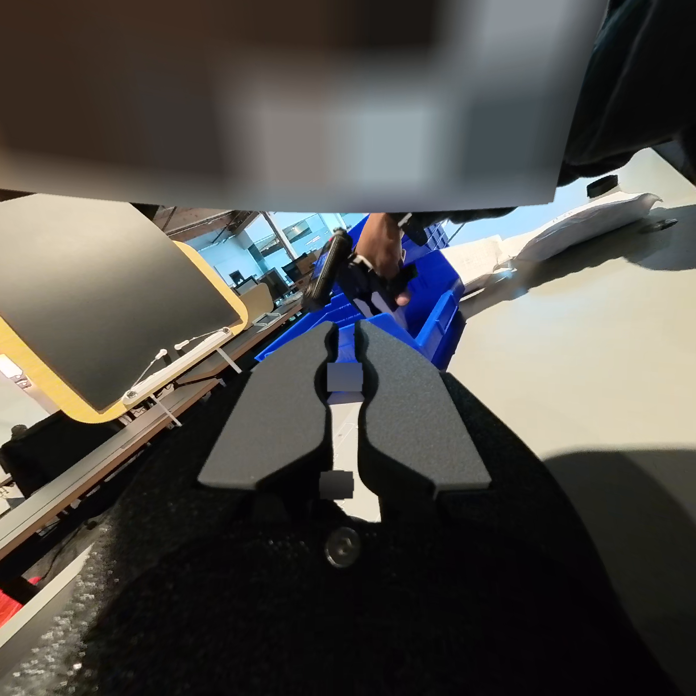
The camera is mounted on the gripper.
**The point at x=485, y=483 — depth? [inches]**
2.5

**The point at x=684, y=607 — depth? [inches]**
4.6

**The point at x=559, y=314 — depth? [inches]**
12.8

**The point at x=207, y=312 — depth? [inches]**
23.2

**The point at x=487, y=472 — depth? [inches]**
2.6

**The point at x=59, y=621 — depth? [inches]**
13.1

